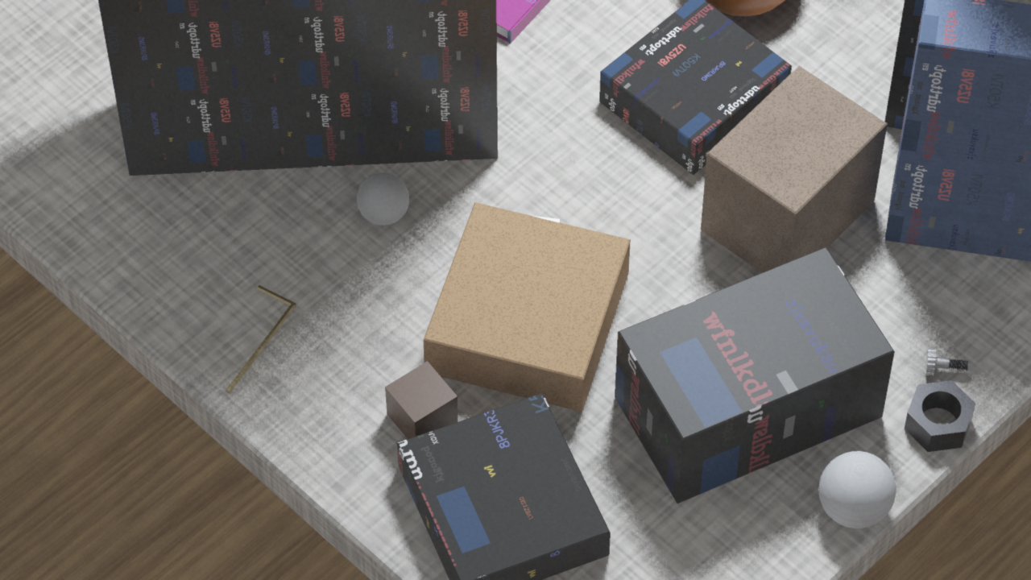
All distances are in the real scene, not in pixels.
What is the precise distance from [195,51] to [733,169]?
0.294 meters

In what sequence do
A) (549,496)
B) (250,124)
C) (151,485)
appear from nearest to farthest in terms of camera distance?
(549,496), (250,124), (151,485)

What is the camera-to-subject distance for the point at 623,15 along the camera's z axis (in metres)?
1.772

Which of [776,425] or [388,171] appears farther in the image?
[388,171]

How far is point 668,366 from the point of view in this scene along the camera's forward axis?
61.29 inches

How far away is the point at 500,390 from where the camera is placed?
162.4 centimetres

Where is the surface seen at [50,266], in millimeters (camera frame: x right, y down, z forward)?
(-257, -13, 1673)

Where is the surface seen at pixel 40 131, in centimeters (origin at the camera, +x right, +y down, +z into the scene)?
(-27.0, -9.0, 172.4)

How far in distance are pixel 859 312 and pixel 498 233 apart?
0.670 feet

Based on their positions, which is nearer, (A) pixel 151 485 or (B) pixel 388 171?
(B) pixel 388 171

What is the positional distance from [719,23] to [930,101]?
193 millimetres

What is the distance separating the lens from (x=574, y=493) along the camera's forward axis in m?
1.561

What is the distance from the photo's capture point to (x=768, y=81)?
67.19 inches

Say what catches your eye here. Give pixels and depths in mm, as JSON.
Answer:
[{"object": "nut", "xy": [944, 400], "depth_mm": 1613}, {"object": "box", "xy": [752, 374], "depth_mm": 1554}]

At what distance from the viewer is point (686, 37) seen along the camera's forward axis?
1725mm

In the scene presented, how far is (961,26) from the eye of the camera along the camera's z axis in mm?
1543

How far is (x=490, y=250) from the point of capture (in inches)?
64.44

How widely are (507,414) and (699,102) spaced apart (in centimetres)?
22.9
